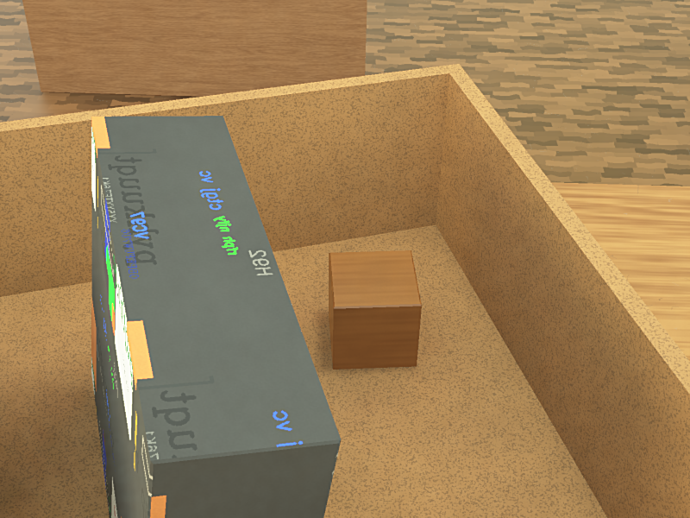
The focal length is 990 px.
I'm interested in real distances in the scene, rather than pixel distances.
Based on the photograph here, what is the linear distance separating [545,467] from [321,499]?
217 mm

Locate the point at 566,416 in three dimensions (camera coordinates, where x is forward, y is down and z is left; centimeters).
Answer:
(52.7, 8.4, -11.7)

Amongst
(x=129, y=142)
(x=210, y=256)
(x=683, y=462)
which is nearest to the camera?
(x=210, y=256)

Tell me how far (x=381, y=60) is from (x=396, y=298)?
2.131 metres

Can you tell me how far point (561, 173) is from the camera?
7.259 feet

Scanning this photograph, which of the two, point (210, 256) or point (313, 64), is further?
point (313, 64)

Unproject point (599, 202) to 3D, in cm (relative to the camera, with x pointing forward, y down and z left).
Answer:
(71.3, -4.1, -18.3)

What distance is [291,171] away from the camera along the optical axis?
2.045ft

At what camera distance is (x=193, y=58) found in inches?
93.77

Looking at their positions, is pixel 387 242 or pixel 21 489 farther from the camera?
pixel 387 242

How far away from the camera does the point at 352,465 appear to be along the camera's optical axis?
0.522 metres

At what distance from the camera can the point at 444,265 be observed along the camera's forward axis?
0.651 meters

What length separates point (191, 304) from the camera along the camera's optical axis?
0.367 m

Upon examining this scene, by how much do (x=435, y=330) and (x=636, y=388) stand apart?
0.572 ft

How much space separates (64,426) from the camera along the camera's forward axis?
540 mm

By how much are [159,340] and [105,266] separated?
94 mm

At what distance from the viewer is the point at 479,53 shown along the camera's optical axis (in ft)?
8.689
